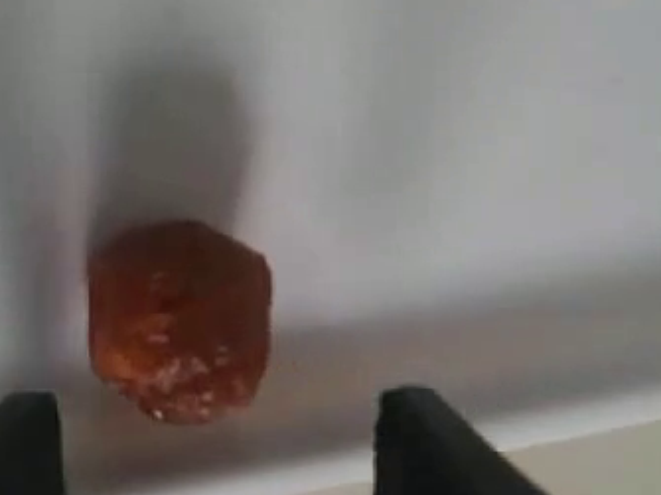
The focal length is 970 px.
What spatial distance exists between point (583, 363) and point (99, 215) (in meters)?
0.082

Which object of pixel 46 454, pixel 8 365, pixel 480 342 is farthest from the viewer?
pixel 480 342

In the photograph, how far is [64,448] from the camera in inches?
5.31

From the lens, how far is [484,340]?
0.154 meters

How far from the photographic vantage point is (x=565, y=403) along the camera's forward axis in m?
0.161

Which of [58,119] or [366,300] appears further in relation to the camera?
[366,300]

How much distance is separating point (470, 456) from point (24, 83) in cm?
6.7

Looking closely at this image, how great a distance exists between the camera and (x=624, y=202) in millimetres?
153

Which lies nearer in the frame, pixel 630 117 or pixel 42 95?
pixel 42 95

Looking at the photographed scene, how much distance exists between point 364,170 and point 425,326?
0.028 m

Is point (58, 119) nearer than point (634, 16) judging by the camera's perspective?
Yes

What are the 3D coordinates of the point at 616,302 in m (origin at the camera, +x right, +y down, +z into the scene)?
(0.044, 0.008, 0.160)

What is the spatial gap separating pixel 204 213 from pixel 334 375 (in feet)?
0.111

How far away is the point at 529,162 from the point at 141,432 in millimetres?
68

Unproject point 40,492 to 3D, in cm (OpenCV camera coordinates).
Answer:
(-3.1, 2.6, 10.3)

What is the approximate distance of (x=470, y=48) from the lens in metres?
0.135

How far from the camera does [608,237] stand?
6.07 inches

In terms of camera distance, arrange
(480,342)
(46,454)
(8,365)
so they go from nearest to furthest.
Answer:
1. (46,454)
2. (8,365)
3. (480,342)

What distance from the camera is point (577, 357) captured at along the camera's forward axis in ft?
0.530

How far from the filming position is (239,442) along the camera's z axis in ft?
0.466

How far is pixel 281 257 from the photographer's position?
13.6cm

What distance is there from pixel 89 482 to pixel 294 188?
5.0 cm

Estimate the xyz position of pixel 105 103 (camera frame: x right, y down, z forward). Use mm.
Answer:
(-28, -18, 120)
